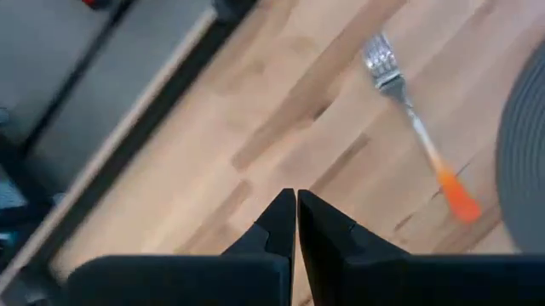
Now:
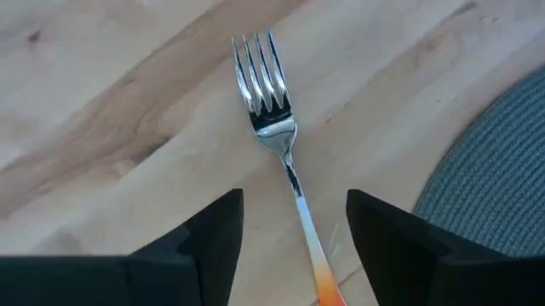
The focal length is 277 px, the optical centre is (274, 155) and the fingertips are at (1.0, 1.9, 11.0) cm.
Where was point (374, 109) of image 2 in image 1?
[455, 58]
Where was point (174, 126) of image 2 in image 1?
[333, 94]
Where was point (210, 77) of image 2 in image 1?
[350, 62]
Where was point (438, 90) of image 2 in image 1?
[503, 34]
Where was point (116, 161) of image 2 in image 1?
[304, 119]
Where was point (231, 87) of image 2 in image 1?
[361, 65]
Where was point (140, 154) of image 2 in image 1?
[316, 113]
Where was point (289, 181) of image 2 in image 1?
[407, 113]
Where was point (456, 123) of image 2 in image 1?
[523, 55]
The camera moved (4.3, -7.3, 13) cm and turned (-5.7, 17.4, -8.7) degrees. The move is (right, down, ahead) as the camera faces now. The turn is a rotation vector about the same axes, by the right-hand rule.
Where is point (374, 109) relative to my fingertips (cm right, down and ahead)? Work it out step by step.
Same point in image 1: (455, 58)
Lens distortion: small
Without the rotation = (455, 58) rotated by (5.7, -17.4, 8.7) degrees = (369, 62)
Disparity in y = 62 - 109 = -47 px
Pixels from centre = 62 - 155 = -93 px
Depth = (focal length · move down - pixels from centre · move ahead) / disparity = (277 · (-7.3) - (-93) · 13) / (-47) = (-2022.1 - (-1209)) / (-47) = -813.1 / (-47) = 17.3 cm
Right of the camera = (x - centre x) · depth / focal length = (374 - 274) · 17.3 / 277 = 6.2 cm
Down from the camera = (y - centre y) · depth / focal length = (109 - 155) · 17.3 / 277 = -2.9 cm
Offset = (right, down, depth) - fingertips = (6.2, -2.9, 17.3) - (1.0, 1.9, 11.0) = (5.2, -4.8, 6.3) cm
Between the fingers? no
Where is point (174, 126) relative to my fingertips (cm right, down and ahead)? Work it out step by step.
Same point in image 1: (333, 94)
Lens distortion: small
Without the rotation = (333, 94) rotated by (5.7, -17.4, 8.7) degrees = (259, 69)
Disparity in x = 259 - 174 = 85 px
Pixels from centre = 259 - 274 = -15 px
Depth = (focal length · move right - pixels from centre · move ahead) / disparity = (277 · 4.3 - (-15) · 13) / 85 = (1191.1 - (-195)) / 85 = 1386.1 / 85 = 16.3 cm
Right of the camera = (x - centre x) · depth / focal length = (174 - 274) · 16.3 / 277 = -5.9 cm
Down from the camera = (y - centre y) · depth / focal length = (126 - 155) · 16.3 / 277 = -1.7 cm
Offset = (right, down, depth) - fingertips = (-5.9, -1.7, 16.3) - (1.0, 1.9, 11.0) = (-6.9, -3.6, 5.3) cm
Between the fingers? no
